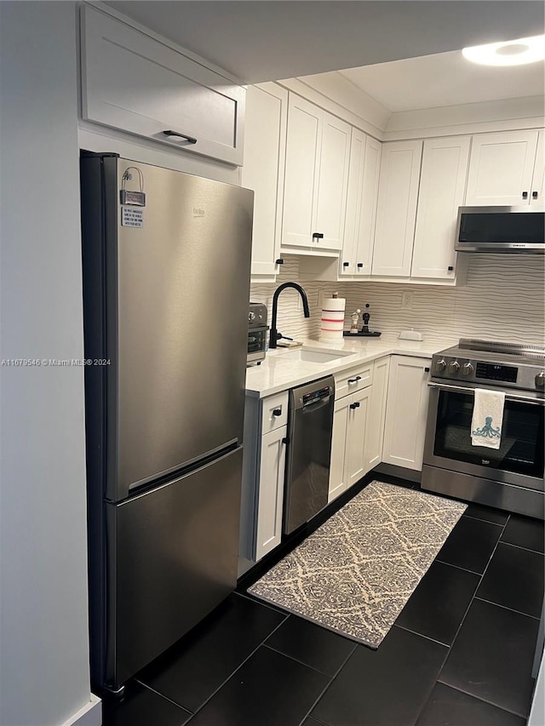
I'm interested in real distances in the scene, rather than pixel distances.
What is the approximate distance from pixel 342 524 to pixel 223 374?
1.46 metres

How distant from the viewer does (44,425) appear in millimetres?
1423

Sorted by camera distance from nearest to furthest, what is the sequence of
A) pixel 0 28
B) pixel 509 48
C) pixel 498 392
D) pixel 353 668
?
pixel 0 28 → pixel 353 668 → pixel 509 48 → pixel 498 392

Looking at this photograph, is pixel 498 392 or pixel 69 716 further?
pixel 498 392

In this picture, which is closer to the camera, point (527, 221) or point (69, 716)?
point (69, 716)

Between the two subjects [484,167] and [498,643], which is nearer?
[498,643]

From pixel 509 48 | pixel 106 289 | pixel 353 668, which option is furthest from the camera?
pixel 509 48

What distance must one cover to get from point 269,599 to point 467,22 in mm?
2210

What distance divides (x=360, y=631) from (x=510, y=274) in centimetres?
263

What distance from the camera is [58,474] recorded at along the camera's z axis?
1482 millimetres

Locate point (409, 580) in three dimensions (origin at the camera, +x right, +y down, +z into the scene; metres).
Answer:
(0.65, 1.03, 2.53)

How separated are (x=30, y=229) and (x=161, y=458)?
82 cm

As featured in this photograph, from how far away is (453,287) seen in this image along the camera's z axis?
390 cm

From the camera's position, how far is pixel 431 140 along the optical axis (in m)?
3.58

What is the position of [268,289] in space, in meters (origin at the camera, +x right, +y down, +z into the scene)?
(-0.02, -0.46, 3.33)

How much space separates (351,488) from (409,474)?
0.47 m

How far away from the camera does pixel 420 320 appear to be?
408 centimetres

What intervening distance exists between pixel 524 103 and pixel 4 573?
3604mm

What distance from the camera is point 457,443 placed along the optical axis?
344cm

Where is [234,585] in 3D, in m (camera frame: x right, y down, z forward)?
(-0.16, 0.95, 2.29)

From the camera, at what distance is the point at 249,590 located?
7.88 ft

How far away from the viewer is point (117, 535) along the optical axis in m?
1.66

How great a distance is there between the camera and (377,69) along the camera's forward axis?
112 inches
